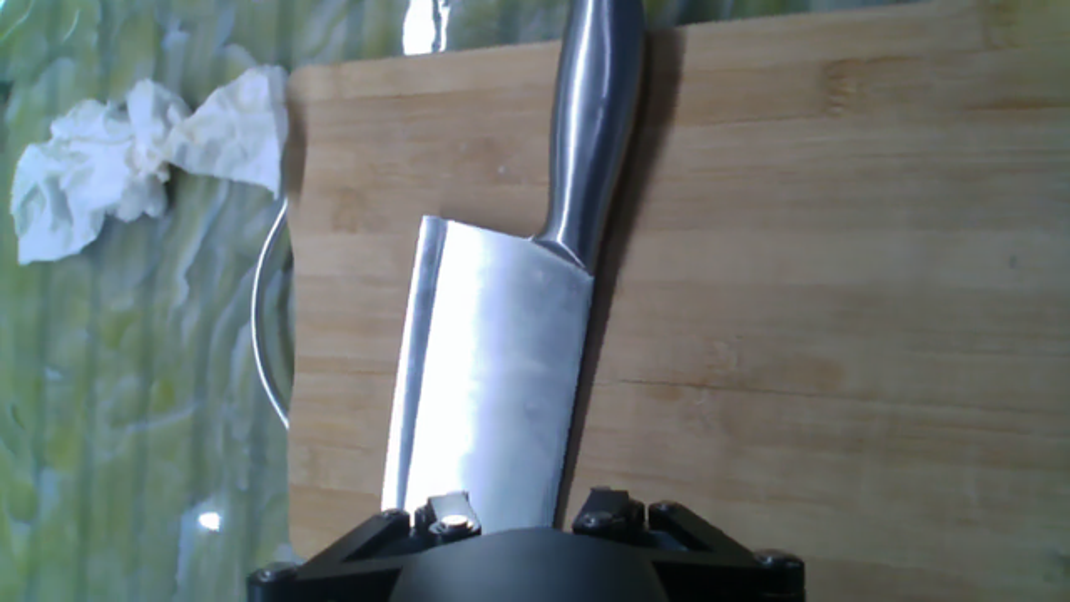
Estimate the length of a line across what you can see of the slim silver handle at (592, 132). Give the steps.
True span ≈ 2.9 cm
Edges: (552, 127), (627, 137)
Apparent span = √((627 - 552)² + (137 - 127)²) = 76 px
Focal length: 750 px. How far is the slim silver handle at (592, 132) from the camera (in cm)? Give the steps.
Distance from the camera = focal length × true span / apparent span = 750 × 2.9 / 76 = 28.6 cm
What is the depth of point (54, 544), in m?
0.453
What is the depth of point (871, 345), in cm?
27.2
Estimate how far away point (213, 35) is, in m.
0.391
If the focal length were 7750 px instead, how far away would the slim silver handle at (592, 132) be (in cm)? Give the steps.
Distance from the camera = focal length × true span / apparent span = 7750 × 2.9 / 76 = 295.7 cm
